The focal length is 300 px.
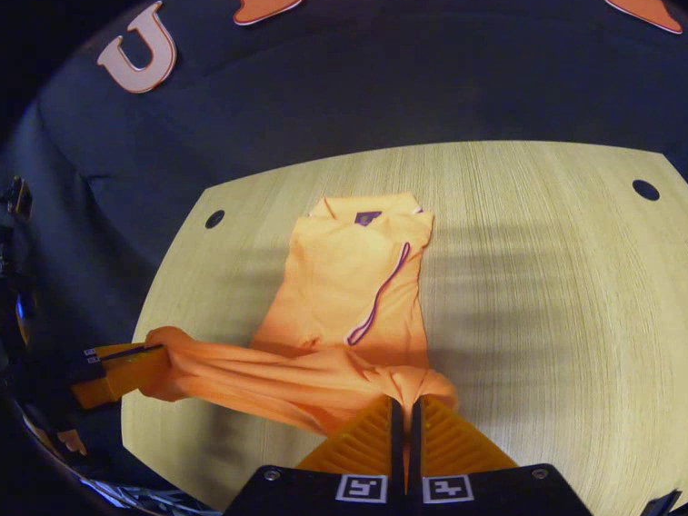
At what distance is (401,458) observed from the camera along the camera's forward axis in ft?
0.27

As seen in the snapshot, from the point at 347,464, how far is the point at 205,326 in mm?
413

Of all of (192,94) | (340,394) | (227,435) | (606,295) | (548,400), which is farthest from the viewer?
(192,94)

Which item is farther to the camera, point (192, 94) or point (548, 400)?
point (192, 94)

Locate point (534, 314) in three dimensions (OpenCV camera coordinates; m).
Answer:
(0.204, 0.069, 0.261)

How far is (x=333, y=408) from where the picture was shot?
15.6 centimetres

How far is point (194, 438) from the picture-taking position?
0.30 metres

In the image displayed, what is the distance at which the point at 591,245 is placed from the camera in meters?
0.28

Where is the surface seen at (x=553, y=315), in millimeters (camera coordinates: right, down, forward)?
(223, 69, 251)

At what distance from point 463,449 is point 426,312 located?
0.24 metres

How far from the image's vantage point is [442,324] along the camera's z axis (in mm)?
296

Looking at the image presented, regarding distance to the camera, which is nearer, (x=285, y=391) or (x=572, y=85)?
(x=285, y=391)

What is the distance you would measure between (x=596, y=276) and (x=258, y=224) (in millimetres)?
555

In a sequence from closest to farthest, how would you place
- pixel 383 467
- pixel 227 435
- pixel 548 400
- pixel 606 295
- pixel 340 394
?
pixel 383 467 → pixel 340 394 → pixel 548 400 → pixel 606 295 → pixel 227 435

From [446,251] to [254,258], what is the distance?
1.009 feet

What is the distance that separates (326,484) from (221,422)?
1.092 ft

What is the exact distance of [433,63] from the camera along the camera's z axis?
12.39 inches

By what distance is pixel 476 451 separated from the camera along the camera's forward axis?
0.08m

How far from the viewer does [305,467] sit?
0.254 feet

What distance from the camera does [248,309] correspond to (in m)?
0.41

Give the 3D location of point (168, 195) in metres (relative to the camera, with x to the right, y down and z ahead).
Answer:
(-0.465, -0.187, 0.649)

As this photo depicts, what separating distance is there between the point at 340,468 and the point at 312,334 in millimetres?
235
